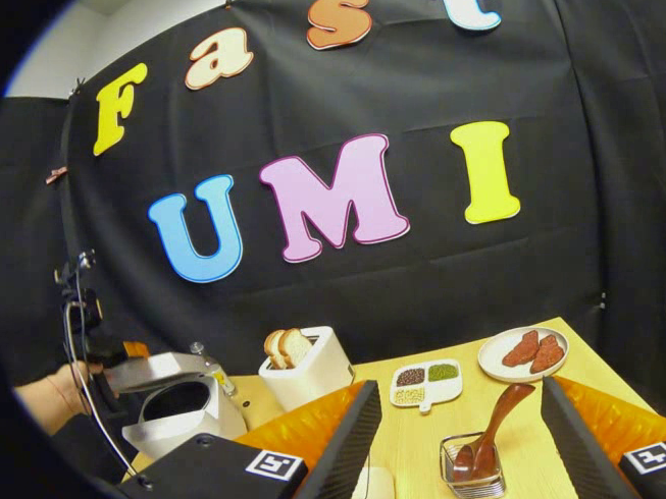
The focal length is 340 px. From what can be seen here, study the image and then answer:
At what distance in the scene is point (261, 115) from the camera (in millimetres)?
863

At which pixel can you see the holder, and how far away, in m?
[473, 476], 0.284 m

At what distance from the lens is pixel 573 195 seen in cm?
73.1

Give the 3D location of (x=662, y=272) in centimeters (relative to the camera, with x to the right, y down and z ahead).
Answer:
(81.9, 8.2, 51.9)

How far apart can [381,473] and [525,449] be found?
9.00 inches

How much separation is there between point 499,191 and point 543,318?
0.453m

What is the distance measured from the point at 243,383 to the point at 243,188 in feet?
2.127

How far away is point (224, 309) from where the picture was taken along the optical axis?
0.981m

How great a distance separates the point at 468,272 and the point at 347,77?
703 mm

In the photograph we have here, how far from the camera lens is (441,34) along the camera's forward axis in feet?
2.423

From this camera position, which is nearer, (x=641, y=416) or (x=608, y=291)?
(x=641, y=416)

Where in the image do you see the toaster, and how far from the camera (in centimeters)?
(304,372), 60.7 centimeters

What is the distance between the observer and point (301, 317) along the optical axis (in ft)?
3.110

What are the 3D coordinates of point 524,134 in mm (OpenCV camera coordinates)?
(501, -365, 734)

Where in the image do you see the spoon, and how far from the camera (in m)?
[504, 409], 0.305 m

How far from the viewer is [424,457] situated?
1.398 feet

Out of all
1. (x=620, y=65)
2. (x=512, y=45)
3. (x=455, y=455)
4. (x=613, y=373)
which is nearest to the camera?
(x=455, y=455)

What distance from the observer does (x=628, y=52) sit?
17.20 inches

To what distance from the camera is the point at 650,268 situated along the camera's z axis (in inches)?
22.03

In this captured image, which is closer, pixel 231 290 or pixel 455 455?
pixel 455 455
